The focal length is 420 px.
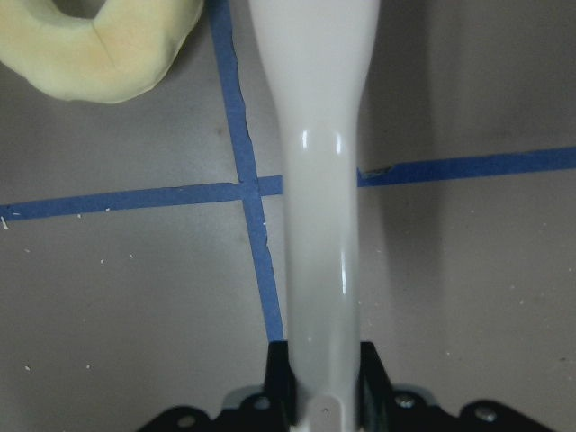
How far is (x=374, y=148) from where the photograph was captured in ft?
0.629

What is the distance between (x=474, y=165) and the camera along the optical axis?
0.617 feet

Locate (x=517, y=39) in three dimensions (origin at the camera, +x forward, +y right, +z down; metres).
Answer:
(0.167, 0.092, -0.072)

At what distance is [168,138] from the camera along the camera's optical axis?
20.5 centimetres

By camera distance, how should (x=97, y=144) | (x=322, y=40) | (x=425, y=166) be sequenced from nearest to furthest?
(x=322, y=40)
(x=425, y=166)
(x=97, y=144)

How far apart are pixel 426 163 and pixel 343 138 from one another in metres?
0.078

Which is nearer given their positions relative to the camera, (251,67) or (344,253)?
(344,253)

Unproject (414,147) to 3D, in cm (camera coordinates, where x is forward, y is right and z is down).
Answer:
(18.9, 5.7, -3.2)

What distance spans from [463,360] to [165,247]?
0.569ft

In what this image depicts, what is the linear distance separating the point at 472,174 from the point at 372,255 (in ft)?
0.200

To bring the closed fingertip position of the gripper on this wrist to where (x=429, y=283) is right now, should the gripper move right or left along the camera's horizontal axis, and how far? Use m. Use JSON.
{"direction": "right", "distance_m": 0.059}

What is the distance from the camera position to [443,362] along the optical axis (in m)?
0.229

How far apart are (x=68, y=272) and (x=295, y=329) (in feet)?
0.565

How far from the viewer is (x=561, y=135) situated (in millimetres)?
178

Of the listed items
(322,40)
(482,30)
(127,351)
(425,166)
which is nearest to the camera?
(322,40)

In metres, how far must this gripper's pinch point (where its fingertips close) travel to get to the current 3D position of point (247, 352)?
0.096

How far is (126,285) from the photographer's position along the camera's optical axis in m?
0.242

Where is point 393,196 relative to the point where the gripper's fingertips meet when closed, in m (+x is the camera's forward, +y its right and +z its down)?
(0.038, 0.038, -0.068)

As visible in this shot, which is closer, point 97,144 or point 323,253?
point 323,253

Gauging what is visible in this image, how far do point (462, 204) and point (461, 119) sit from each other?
0.040 meters

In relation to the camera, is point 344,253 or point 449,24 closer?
point 344,253

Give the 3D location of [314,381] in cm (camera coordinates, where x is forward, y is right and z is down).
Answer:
(13.2, 0.8, 5.2)

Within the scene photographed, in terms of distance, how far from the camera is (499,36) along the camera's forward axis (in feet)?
0.551

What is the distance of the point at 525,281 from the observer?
20.5 centimetres

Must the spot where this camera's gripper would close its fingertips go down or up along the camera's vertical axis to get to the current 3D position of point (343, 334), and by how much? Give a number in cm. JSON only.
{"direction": "up", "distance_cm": 2.1}

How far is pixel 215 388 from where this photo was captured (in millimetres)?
261

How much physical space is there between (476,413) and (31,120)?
9.07 inches
